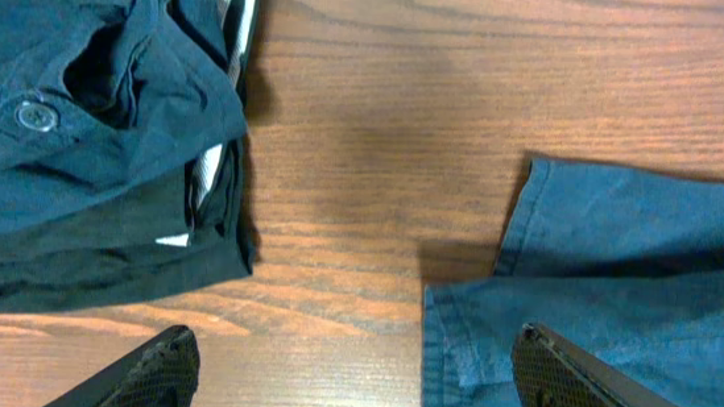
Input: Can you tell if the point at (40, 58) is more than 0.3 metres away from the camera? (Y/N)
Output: N
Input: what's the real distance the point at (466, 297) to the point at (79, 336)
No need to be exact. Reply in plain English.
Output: Measured in 3D, the distance from the point at (466, 297) to the point at (79, 336) is 0.25 metres.
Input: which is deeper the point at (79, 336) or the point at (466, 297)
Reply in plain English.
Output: Out of the point at (79, 336) and the point at (466, 297), the one further from the camera is the point at (79, 336).
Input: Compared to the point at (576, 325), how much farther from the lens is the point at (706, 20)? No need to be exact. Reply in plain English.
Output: The distance from the camera to the point at (706, 20) exceeds that to the point at (576, 325) by 0.08 metres.
